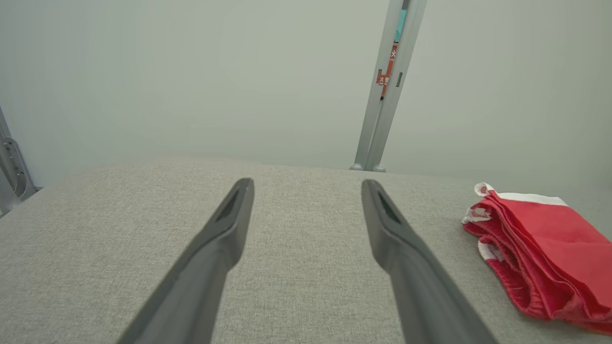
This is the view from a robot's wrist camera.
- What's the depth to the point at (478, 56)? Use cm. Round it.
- That's 66 centimeters.
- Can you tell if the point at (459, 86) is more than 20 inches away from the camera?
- yes
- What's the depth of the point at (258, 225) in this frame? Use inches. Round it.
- Its depth is about 12 inches.
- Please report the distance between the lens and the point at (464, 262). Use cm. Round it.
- It's 28 centimeters away.
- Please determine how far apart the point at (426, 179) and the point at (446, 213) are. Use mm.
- Approximately 118 millimeters.
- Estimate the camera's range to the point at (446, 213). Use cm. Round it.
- Close to 36 centimeters.
